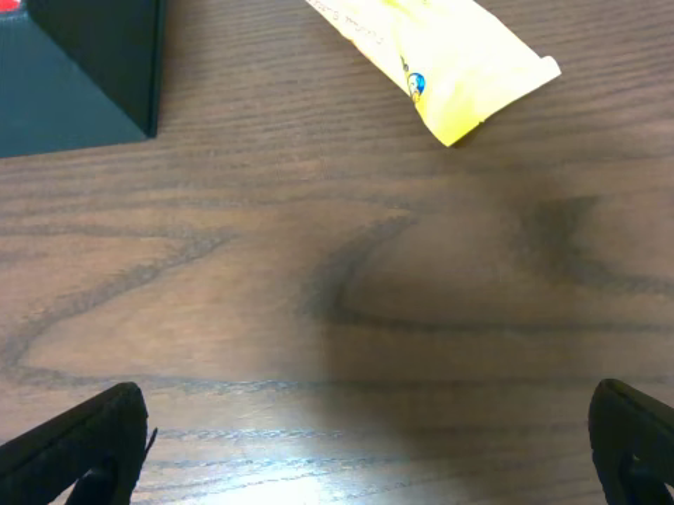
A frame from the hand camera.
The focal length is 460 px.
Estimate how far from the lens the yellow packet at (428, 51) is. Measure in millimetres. Approximately 188 mm.
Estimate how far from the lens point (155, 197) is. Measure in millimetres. Approximately 214 mm.
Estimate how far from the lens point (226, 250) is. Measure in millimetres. Approximately 202 mm.
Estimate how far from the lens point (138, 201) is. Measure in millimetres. Approximately 215 mm.
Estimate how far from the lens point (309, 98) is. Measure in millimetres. Approximately 220 mm.
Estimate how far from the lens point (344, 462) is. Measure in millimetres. Approximately 171 mm.
